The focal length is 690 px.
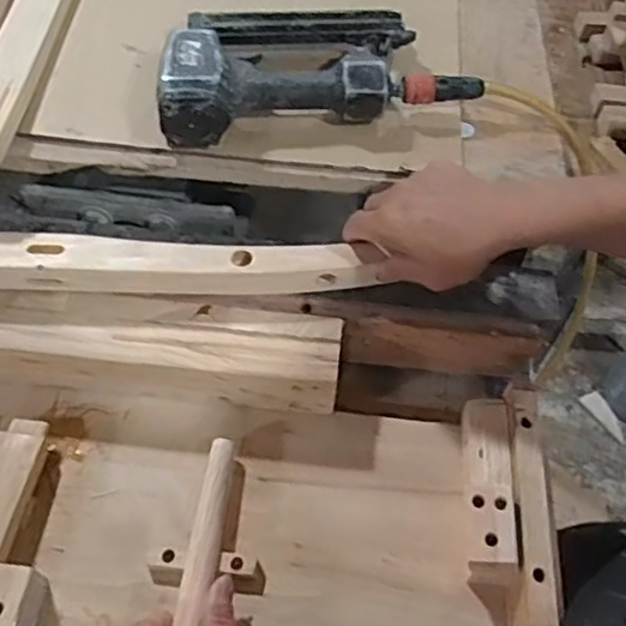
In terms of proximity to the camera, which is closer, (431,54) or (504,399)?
(504,399)

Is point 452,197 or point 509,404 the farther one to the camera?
point 509,404

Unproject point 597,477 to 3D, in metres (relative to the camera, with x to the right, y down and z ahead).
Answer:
(0.609, 0.343, 1.501)

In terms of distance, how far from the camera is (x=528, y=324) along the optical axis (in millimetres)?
600

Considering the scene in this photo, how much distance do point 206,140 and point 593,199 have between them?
0.315 metres

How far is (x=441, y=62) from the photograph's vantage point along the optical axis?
67.0 cm

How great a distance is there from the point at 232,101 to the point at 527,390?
0.343m

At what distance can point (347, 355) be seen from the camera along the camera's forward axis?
65.7 cm

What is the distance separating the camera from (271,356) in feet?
1.908

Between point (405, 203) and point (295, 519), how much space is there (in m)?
0.270

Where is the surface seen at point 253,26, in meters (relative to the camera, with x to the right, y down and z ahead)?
(-0.056, -0.274, 0.634)

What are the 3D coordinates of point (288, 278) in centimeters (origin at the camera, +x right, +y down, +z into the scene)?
(-2.0, -3.1, 58.3)

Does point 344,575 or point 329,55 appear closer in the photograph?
point 344,575

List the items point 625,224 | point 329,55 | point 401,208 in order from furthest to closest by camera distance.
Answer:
point 329,55 > point 401,208 > point 625,224

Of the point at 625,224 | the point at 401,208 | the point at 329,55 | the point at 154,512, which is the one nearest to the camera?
the point at 625,224

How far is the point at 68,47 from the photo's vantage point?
25.81 inches

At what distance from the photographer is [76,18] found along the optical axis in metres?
0.672

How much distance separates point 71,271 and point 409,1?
457 mm

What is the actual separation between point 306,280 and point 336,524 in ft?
0.653

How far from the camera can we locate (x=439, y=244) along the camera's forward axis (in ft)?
1.642

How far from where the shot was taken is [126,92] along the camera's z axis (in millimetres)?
636

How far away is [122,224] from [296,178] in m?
0.179

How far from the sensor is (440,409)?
65.7cm
